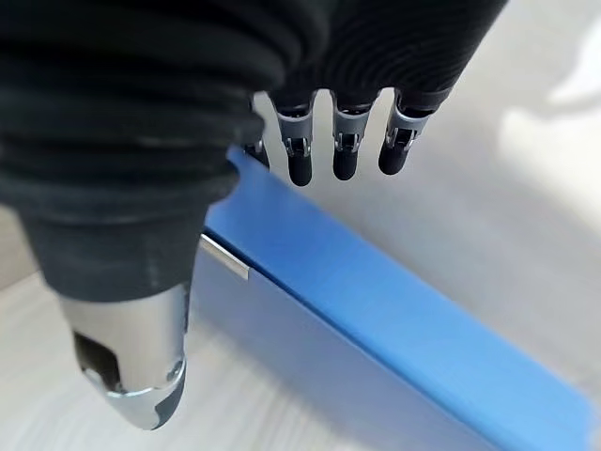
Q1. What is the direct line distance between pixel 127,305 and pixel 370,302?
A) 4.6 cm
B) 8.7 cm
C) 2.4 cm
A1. B

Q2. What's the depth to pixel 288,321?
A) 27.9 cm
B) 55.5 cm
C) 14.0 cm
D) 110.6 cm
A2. C

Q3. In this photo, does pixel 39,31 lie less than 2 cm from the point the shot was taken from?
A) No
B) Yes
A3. A

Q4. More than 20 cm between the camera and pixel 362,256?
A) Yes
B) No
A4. B

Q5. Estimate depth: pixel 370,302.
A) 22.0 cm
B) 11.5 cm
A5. B

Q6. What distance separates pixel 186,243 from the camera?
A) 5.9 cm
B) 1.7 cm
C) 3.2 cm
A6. A

